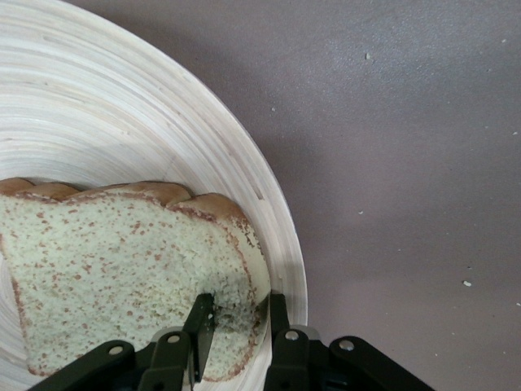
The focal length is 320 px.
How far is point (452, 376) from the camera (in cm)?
22.0
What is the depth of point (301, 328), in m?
0.133
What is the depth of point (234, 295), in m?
0.154
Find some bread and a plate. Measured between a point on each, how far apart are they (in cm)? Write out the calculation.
Bread: at (112, 262), depth: about 16.1 cm
Plate: at (100, 110), depth: about 15.3 cm
Difference in the image plane: about 7.6 cm
Depth difference = 16.1 - 15.3 = 0.8 cm
Distance = sqrt(difference in the image plane^2 + depth difference^2) = sqrt(7.6^2 + 0.8^2) = 7.6 cm
